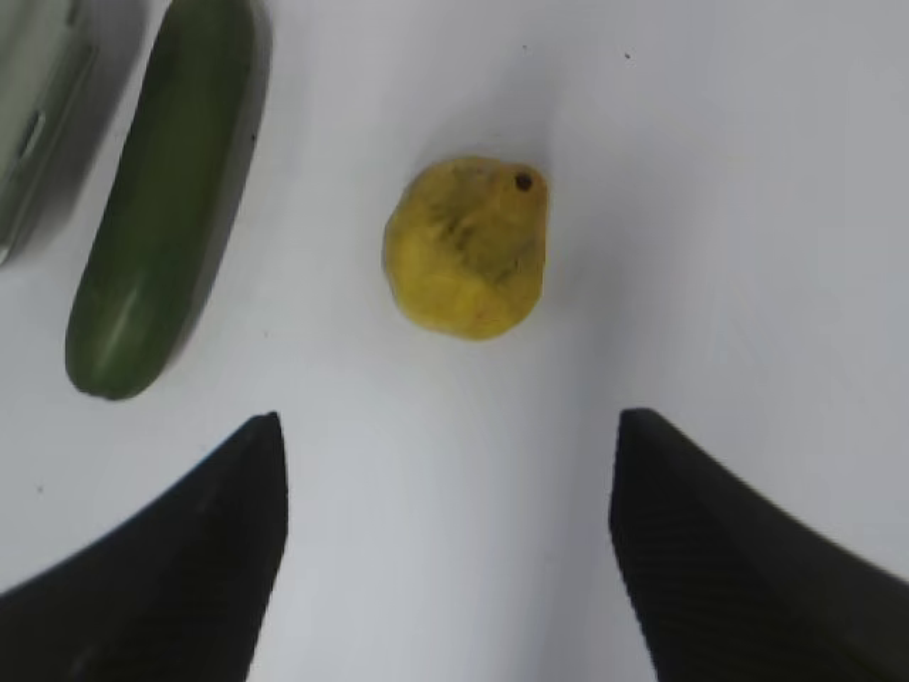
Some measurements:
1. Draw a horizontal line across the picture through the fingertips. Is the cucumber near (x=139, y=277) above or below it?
above
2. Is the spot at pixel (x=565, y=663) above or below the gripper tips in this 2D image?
below
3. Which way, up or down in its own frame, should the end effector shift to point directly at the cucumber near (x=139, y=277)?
down
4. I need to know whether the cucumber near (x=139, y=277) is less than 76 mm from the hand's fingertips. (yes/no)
no
